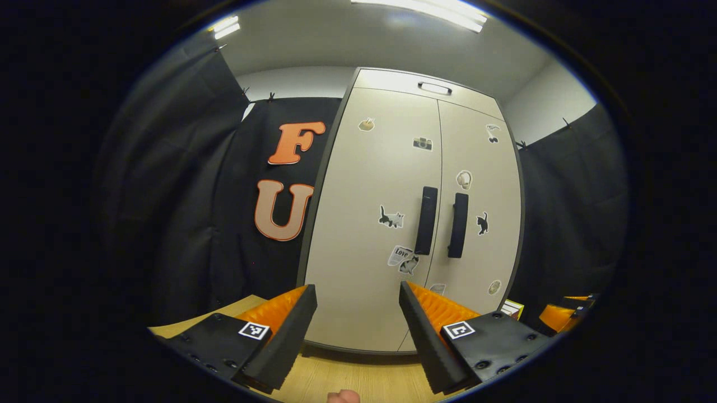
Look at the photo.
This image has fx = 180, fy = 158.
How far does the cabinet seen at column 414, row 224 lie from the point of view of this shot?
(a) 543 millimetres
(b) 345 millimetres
(b) 345 millimetres
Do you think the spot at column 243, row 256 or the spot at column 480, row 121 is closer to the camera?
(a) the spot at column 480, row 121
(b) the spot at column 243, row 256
(a) the spot at column 480, row 121
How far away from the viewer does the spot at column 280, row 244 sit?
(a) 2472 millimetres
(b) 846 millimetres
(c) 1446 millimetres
(b) 846 millimetres
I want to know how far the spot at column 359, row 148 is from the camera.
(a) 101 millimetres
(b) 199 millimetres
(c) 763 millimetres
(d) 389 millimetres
(d) 389 millimetres
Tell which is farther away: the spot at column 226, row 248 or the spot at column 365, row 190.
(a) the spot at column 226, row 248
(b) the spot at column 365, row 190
(a) the spot at column 226, row 248
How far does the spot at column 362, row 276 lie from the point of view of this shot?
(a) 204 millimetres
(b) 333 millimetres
(b) 333 millimetres
